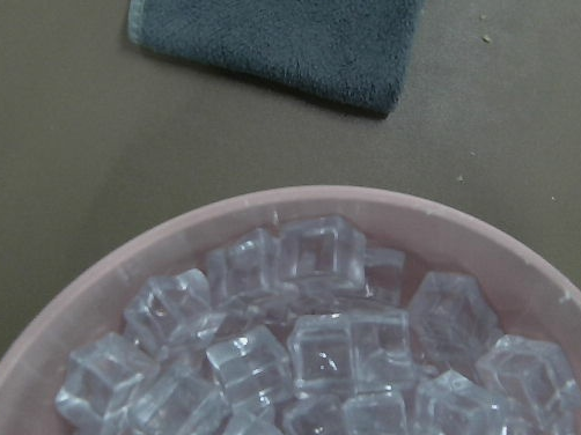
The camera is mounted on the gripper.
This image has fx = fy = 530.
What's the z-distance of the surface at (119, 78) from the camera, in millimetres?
~239 millimetres
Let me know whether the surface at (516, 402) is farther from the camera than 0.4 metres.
no
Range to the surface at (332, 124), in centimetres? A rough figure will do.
~25 centimetres
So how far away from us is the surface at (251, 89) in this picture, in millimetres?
~244 millimetres
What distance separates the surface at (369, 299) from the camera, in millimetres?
~184 millimetres
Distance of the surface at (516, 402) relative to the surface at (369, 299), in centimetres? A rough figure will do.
~6 centimetres
